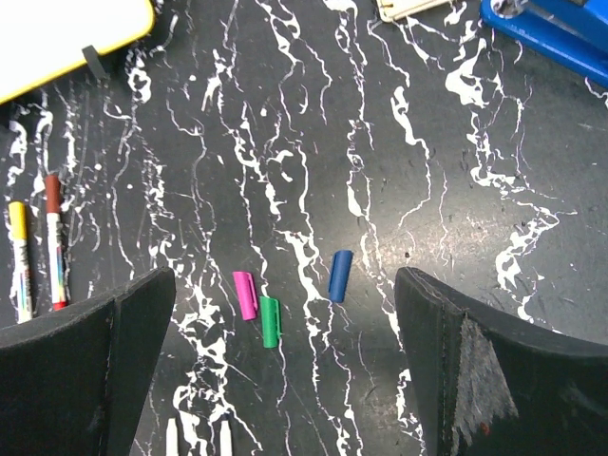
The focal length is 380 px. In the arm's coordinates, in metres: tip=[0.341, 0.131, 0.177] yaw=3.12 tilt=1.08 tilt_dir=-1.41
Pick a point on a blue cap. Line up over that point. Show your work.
Blue cap: pixel (343, 256)
Spot straight below the gripper: (353, 285)
Gap right in the image ≈ -0.005 m
Gap up in the image ≈ 0.022 m
Image right, in the arm's axes = (cos(yaw), sin(yaw)) = (cos(3.12), sin(3.12)) = (-1.000, 0.022)
Image up, in the arm's axes = (-sin(yaw), cos(yaw)) = (-0.022, -1.000)
Move = gap right × image right + gap up × image up = -0.005 × (-1.000, 0.022) + 0.022 × (-0.022, -1.000) = (0.005, -0.022) m
Goal = tip + move = (0.341, 0.131) + (0.005, -0.022) = (0.346, 0.109) m
Length of the move = √(0.005² + (-0.022)²) = 0.023 m
Already lined up (within 0.02 m)? 0.023 ≥ 0.02, so no
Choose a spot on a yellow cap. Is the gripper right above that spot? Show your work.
Yellow cap: pixel (15, 208)
Spot straight below the gripper: (353, 285)
Gap right in the image ≈ -0.359 m
Gap up in the image ≈ 0.085 m
Image right, in the arm's axes = (cos(yaw), sin(yaw)) = (cos(3.12), sin(3.12)) = (-1.000, 0.022)
Image up, in the arm's axes = (-sin(yaw), cos(yaw)) = (-0.022, -1.000)
Move = gap right × image right + gap up × image up = -0.359 × (-1.000, 0.022) + 0.085 × (-0.022, -1.000) = (0.357, -0.093) m
Goal = tip + move = (0.341, 0.131) + (0.357, -0.093) = (0.698, 0.038) m
Length of the move = √(0.357² + (-0.093)²) = 0.369 m
Lined up (within 0.02 m)? 0.369 ≥ 0.02, so no
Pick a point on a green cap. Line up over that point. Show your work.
Green cap: pixel (271, 315)
Spot straight below the gripper: (353, 285)
Gap right in the image ≈ -0.066 m
Gap up in the image ≈ -0.024 m
Image right, in the arm's axes = (cos(yaw), sin(yaw)) = (cos(3.12), sin(3.12)) = (-1.000, 0.022)
Image up, in the arm's axes = (-sin(yaw), cos(yaw)) = (-0.022, -1.000)
Move = gap right × image right + gap up × image up = -0.066 × (-1.000, 0.022) + (-0.024) × (-0.022, -1.000) = (0.067, 0.023) m
Goal = tip + move = (0.341, 0.131) + (0.067, 0.023) = (0.408, 0.154) m
Length of the move = √(0.067² + 0.023²) = 0.071 m
Already lined up (within 0.02 m)? 0.071 ≥ 0.02, so no
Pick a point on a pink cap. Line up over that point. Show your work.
Pink cap: pixel (243, 279)
Spot straight below the gripper: (353, 285)
Gap right in the image ≈ -0.091 m
Gap up in the image ≈ 0.005 m
Image right, in the arm's axes = (cos(yaw), sin(yaw)) = (cos(3.12), sin(3.12)) = (-1.000, 0.022)
Image up, in the arm's axes = (-sin(yaw), cos(yaw)) = (-0.022, -1.000)
Move = gap right × image right + gap up × image up = -0.091 × (-1.000, 0.022) + 0.005 × (-0.022, -1.000) = (0.091, -0.007) m
Goal = tip + move = (0.341, 0.131) + (0.091, -0.007) = (0.432, 0.124) m
Length of the move = √(0.091² + (-0.007)²) = 0.091 m
Already lined up (within 0.02 m)? 0.091 ≥ 0.02, so no
